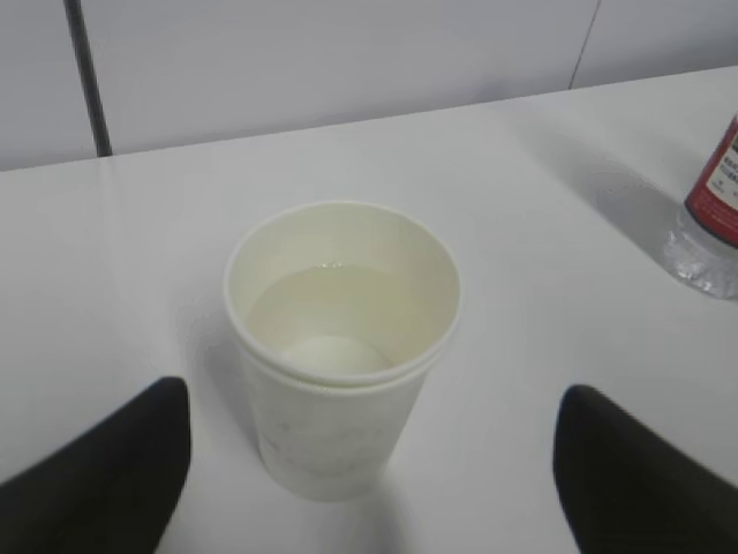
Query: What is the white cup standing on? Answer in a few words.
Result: A flat white surface
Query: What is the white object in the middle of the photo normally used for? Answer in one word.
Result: Drinking
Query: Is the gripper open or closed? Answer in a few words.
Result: It is open
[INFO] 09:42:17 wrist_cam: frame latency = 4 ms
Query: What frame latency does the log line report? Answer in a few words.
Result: 4 ms
Query: Guess how far the paper cup seen at <343, 347> is from the lens. I need it in cm.
Result: 24.4 cm
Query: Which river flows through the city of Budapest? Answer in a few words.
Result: The Danube
